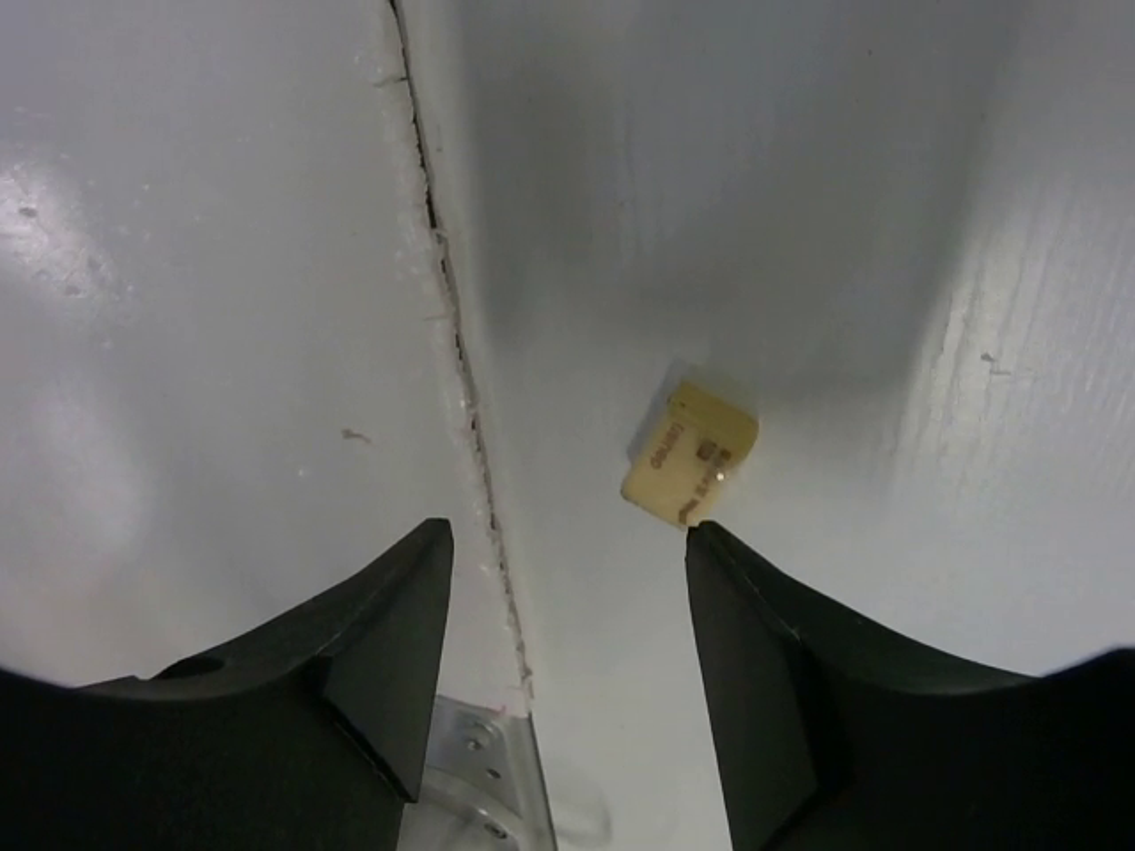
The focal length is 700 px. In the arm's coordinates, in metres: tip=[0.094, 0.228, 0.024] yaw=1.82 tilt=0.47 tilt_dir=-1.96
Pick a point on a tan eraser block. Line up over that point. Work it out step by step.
Tan eraser block: pixel (703, 438)
Where the gripper would land: (629, 433)
Offset right in the picture ≈ 0.021 m
Offset up in the picture ≈ 0.008 m
Picture right, in the arm's axes = (cos(yaw), sin(yaw)) = (cos(1.82), sin(1.82)) = (-0.247, 0.969)
Picture up, in the arm's axes = (-sin(yaw), cos(yaw)) = (-0.969, -0.247)
Move = offset right · picture right + offset up · picture up = 0.021 · (-0.247, 0.969) + 0.008 · (-0.969, -0.247) = (-0.013, 0.018) m
Goal = tip + move = (0.094, 0.228) + (-0.013, 0.018) = (0.081, 0.246) m
Length of the move = √((-0.013)² + 0.018²) = 0.022 m
Lined up to begin with (within 0.02 m)? 0.022 ≥ 0.02, so no
